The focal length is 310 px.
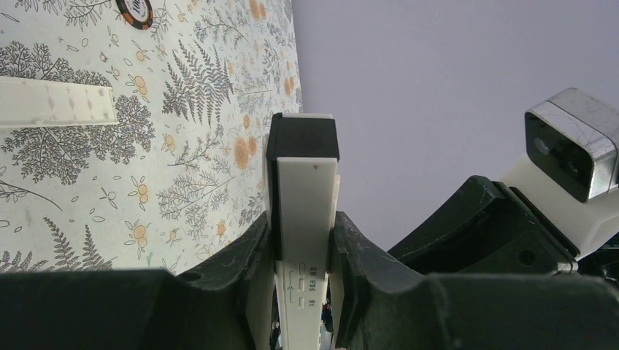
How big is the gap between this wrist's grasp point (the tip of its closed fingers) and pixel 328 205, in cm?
4.5

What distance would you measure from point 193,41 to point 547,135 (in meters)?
0.353

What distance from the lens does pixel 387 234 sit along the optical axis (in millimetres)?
848

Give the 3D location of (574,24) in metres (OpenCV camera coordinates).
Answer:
(0.551, -0.322, 0.649)

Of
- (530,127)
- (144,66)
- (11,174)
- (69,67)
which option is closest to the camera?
(530,127)

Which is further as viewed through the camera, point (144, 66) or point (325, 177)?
point (144, 66)

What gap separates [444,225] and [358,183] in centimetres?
65.3

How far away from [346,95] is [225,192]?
1.605 ft

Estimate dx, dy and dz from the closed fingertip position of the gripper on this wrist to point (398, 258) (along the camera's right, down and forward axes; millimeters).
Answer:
(55, 30, 39)

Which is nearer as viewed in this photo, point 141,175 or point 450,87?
point 141,175

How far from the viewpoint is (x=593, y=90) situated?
667 mm

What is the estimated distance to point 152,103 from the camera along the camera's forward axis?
29.2cm

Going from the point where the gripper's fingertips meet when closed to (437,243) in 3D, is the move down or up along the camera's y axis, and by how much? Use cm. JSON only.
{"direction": "down", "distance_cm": 1.9}

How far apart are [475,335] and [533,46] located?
2.798 ft

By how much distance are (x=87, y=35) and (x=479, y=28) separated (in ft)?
2.454

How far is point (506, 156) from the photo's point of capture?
0.736m

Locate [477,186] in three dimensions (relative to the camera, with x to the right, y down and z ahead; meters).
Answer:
(0.096, 0.005, 0.179)

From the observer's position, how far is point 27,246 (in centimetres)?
18.5

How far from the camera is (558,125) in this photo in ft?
0.463

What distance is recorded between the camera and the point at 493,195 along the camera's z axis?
6.73 inches

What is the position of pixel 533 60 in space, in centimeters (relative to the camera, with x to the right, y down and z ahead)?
(48.8, -26.0, 68.1)

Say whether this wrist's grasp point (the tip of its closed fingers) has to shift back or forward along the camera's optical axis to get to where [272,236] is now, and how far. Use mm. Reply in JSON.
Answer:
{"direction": "back", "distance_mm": 36}

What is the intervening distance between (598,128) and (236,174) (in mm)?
383

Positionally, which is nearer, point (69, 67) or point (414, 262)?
point (414, 262)

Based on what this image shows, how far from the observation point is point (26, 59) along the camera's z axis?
191mm

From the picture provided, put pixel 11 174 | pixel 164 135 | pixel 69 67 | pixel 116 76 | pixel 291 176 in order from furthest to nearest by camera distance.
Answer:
pixel 164 135, pixel 116 76, pixel 69 67, pixel 11 174, pixel 291 176

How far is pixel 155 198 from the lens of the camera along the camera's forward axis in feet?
0.945
